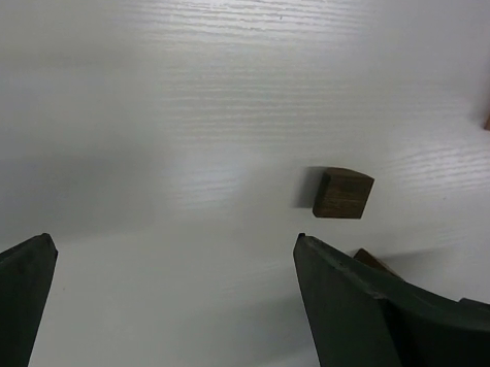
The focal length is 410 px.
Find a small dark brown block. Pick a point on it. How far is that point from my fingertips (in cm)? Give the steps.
Where the fingertips would meet: at (172, 243), depth ~ 14.9 cm
Small dark brown block: at (343, 194), depth ~ 25.7 cm
Forward = object depth - fingertip depth = 25.7 - 14.9 = 10.8 cm
Right of the fingertips ~ 10.4 cm
Down from the fingertips ~ -1.8 cm
Total distance = sqrt(forward**2 + right**2 + down**2) = sqrt(10.8**2 + 10.4**2 + (-1.8)**2) = 15.1 cm
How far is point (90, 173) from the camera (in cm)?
22.5
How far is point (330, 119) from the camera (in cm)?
25.1
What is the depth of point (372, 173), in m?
0.278
